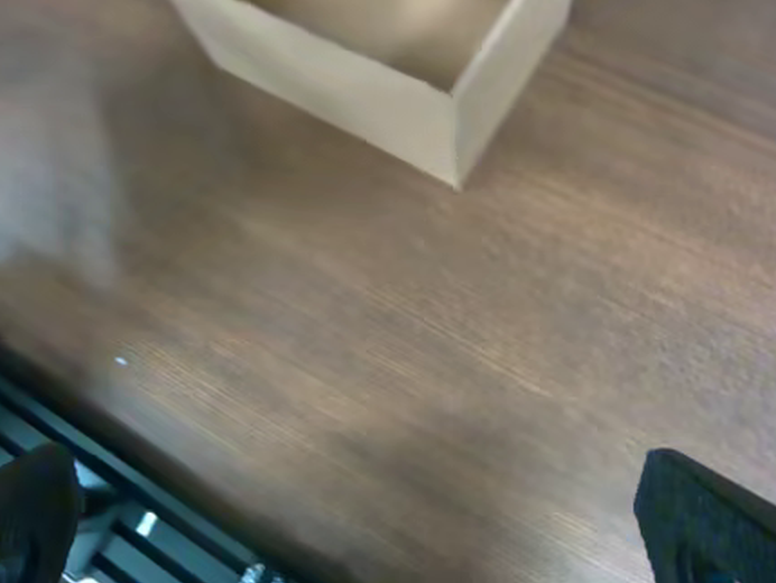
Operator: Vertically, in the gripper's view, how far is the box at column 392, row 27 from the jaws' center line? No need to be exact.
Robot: up 5 centimeters
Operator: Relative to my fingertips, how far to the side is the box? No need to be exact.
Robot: right 2 centimeters
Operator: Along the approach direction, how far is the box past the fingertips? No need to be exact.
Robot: around 35 centimeters
